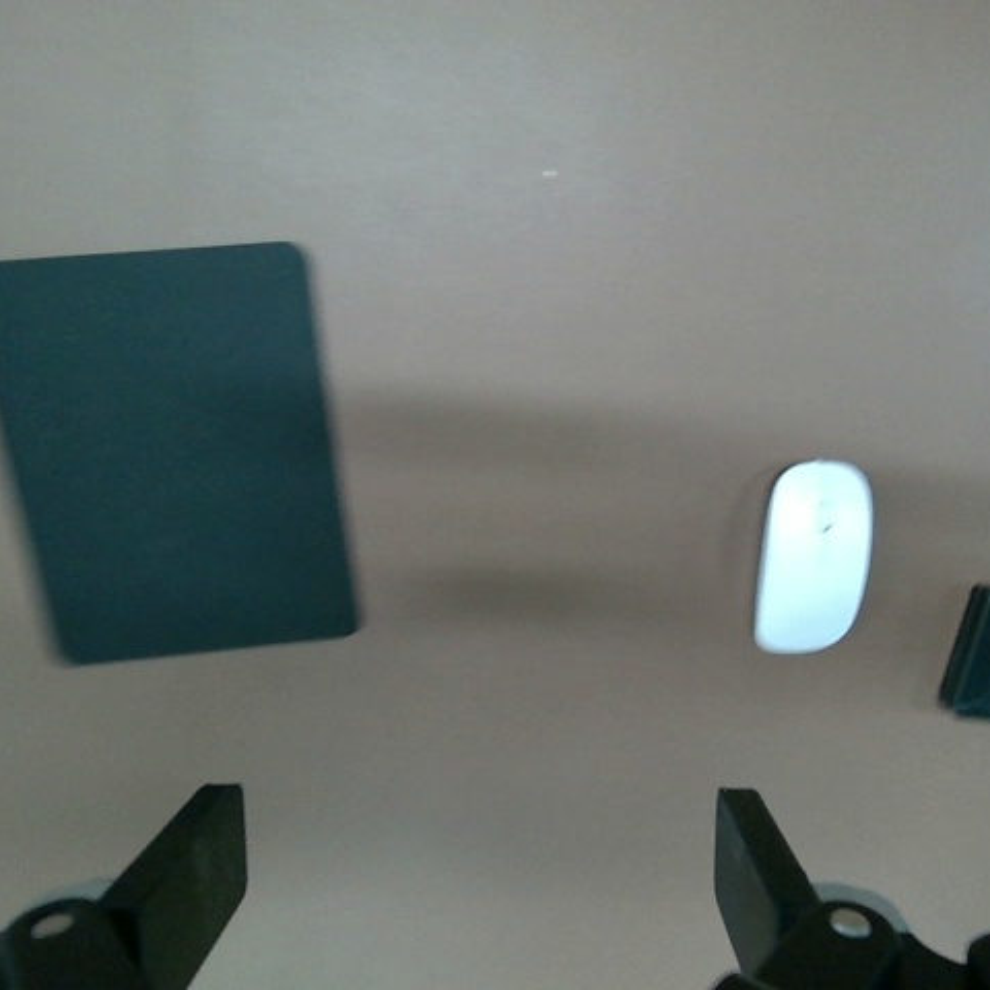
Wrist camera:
Input: What's the depth of the mouse at (817, 547) in this frame? A rough figure will do.
Output: Depth: 445 mm.
Input: What would a ruler say the mouse at (817, 547) is, lengthwise? A rough figure will do.
Output: That's around 115 mm.
